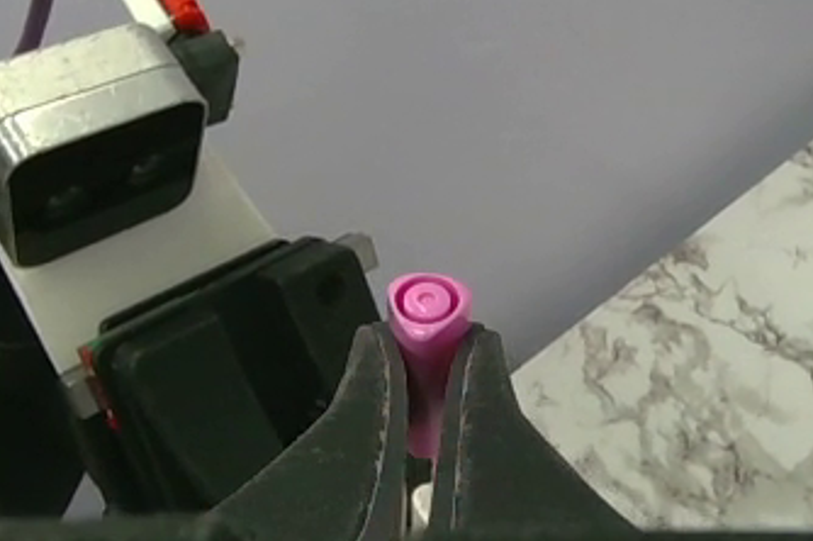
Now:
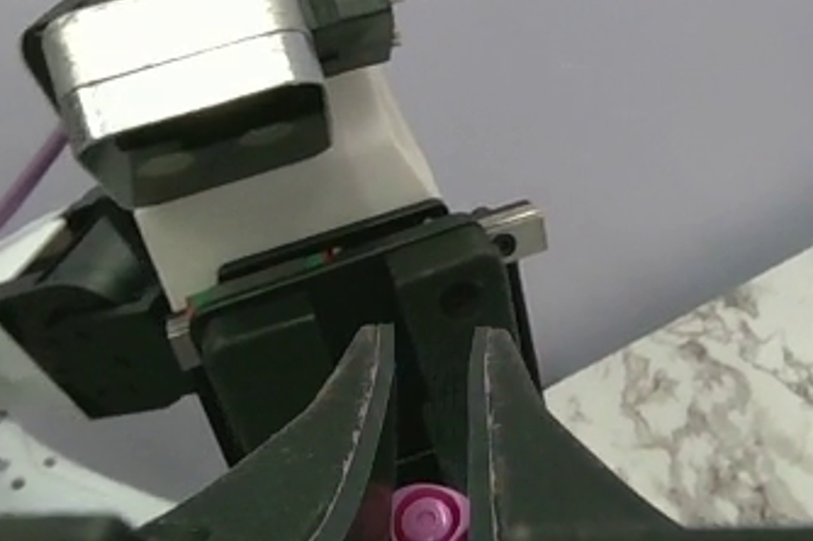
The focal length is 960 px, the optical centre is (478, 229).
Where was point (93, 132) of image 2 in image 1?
moved
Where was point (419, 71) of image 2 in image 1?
[319, 77]
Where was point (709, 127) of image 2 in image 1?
[630, 82]
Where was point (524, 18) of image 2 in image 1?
[418, 3]
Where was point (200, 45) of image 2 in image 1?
moved
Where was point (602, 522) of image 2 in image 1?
on the gripper
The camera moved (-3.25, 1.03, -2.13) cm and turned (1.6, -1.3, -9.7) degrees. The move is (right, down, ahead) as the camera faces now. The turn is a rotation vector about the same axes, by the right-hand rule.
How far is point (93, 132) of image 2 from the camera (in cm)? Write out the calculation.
Match in image 1: it moved, so can't triangulate
Depth ≈ 15.0 cm
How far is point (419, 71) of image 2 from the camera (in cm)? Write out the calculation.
Match in image 1: (319, 77)
Lens distortion: small
With the camera's turn undone = (319, 77) rotated by (-1.6, 1.3, 9.7) degrees = (367, 82)
Disparity in x = 367 - 419 = -52 px
Pixels from centre = 367 - 478 = -111 px
Depth = (focal length × move right - pixels from centre × move ahead) / disparity = (960 × (-3.25) - (-111) × (-2.13)) / (-52) = (-3120 - 236.43) / (-52) = -3356.43 / (-52) = 64.5 cm
